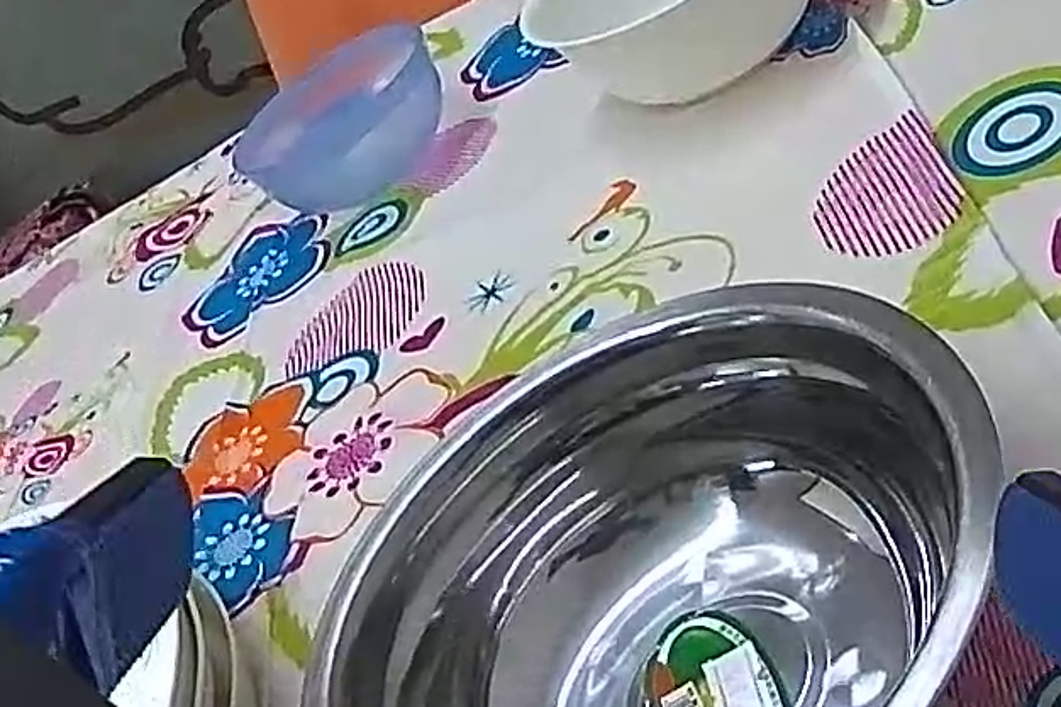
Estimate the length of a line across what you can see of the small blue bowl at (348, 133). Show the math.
Real size ≈ 8.6 cm
Edges: (265, 188), (437, 67)
Size in the image = √((437 - 265)² + (188 - 67)²) = 210 px
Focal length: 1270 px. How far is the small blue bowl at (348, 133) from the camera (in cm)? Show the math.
Distance = focal length · real size / size in the image = 1270 · 8.6 / 210 = 52.0 cm
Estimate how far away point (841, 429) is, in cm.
25.1
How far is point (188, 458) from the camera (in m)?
0.439
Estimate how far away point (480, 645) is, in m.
0.261
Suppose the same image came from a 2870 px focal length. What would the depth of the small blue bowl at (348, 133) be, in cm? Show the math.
Distance = focal length · real size / size in the image = 2870 · 8.6 / 210 = 117.5 cm
